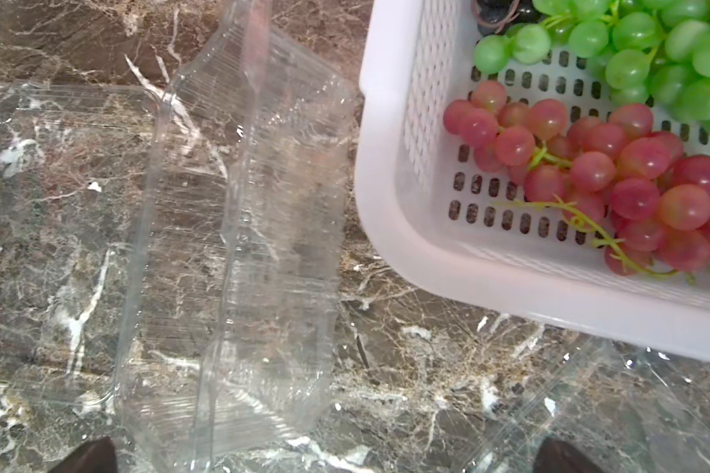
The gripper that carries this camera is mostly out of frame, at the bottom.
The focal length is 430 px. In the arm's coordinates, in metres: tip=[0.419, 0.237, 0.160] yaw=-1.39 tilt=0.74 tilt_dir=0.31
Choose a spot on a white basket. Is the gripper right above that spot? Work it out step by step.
White basket: at (391, 157)
Spot straight below the gripper: (353, 391)
Gap right in the image ≈ 0.018 m
Gap up in the image ≈ 0.082 m
Image right, in the arm's axes = (cos(yaw), sin(yaw)) = (cos(-1.39), sin(-1.39)) = (0.180, -0.984)
Image up, in the arm's axes = (-sin(yaw), cos(yaw)) = (0.984, 0.180)
Move = gap right · image right + gap up · image up = 0.018 · (0.180, -0.984) + 0.082 · (0.984, 0.180) = (0.084, -0.003) m
New position = tip + move = (0.419, 0.237) + (0.084, -0.003) = (0.503, 0.234) m
Distance to move = √(0.084² + (-0.003)²) = 0.084 m
Lined up (within 0.02 m)? 0.084 ≥ 0.02, so no
